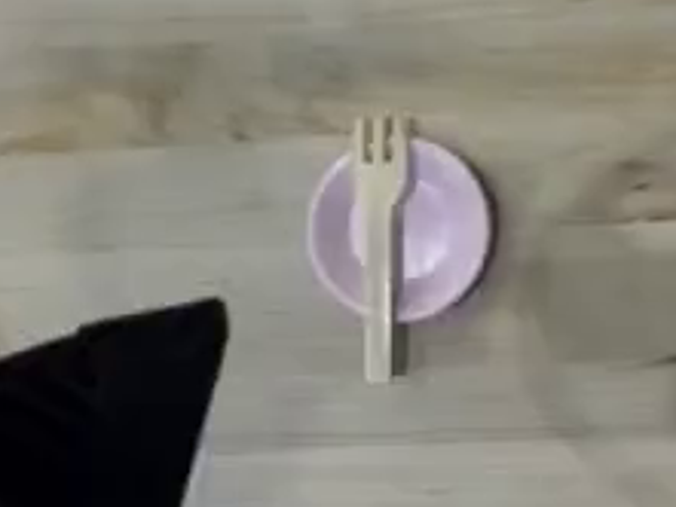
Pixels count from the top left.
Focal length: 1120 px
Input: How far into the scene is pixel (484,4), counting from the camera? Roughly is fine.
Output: about 474mm
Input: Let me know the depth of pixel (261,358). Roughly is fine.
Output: about 506mm
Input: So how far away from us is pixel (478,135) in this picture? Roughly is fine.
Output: about 477mm
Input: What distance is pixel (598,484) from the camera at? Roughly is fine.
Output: about 469mm
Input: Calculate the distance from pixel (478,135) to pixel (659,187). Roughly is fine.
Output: about 80mm
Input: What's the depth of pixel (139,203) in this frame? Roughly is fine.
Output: about 519mm
